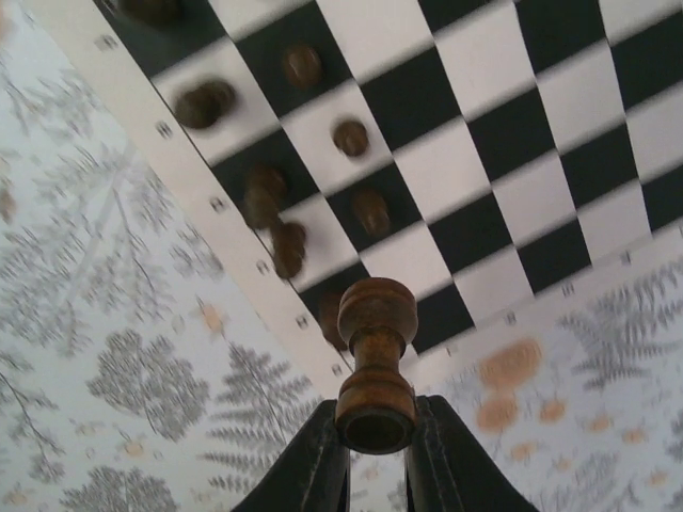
What is the depth value of the spot at 570,158? Answer in a sentence.
The camera sees the spot at 570,158 at a depth of 0.221 meters.
What is the depth value of the spot at 53,411? Answer in a sentence.
The camera sees the spot at 53,411 at a depth of 0.251 meters.
What is the depth value of the spot at 461,406? Answer in a sentence.
The camera sees the spot at 461,406 at a depth of 0.281 meters.
What is the depth value of the spot at 493,340? Answer in a sentence.
The camera sees the spot at 493,340 at a depth of 0.262 meters.
What is the depth value of the spot at 318,489? Answer in a sentence.
The camera sees the spot at 318,489 at a depth of 0.063 meters.
What is the depth value of the spot at 10,316? Answer in a sentence.
The camera sees the spot at 10,316 at a depth of 0.227 meters.
Distance, the spot at 461,406 to the spot at 10,316? Answer in a sentence.
A straight line from the spot at 461,406 to the spot at 10,316 would be 0.247 meters long.
What depth does the camera see the spot at 223,100 at? Answer in a sentence.
The range from the camera to the spot at 223,100 is 0.193 meters.
